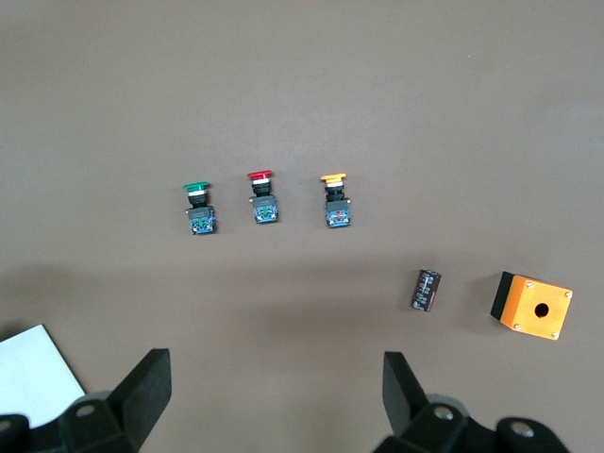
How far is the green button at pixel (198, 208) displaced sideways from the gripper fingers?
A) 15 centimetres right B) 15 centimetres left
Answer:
B
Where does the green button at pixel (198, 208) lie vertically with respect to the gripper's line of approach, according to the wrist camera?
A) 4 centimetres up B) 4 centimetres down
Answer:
A
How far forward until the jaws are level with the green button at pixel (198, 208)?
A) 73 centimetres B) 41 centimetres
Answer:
B
